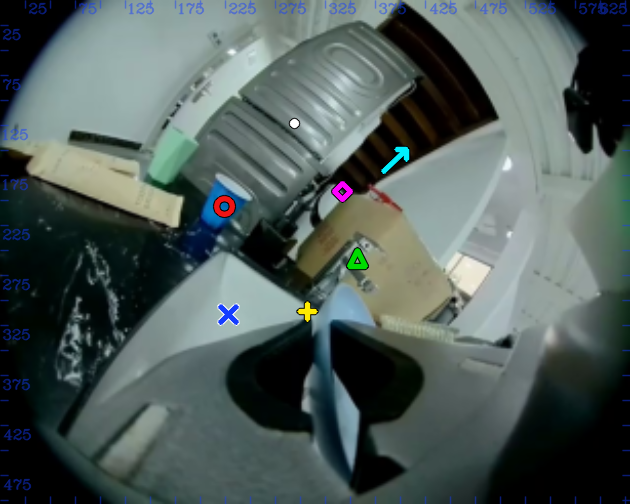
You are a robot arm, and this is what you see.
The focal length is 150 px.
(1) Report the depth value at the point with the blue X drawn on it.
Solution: 25.0 cm from the camera.
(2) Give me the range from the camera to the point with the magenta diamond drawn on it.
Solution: It's roughly 123.1 cm from the lens.
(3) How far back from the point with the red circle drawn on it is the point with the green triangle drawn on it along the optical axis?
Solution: It's 11.8 cm farther away.
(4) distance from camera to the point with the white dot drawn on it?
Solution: Depth: 46.0 cm.
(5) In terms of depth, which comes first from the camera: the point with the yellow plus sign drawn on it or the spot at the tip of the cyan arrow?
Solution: The point with the yellow plus sign drawn on it sits closer.
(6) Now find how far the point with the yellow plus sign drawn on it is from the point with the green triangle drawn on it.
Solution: The distance is about 16.3 cm.
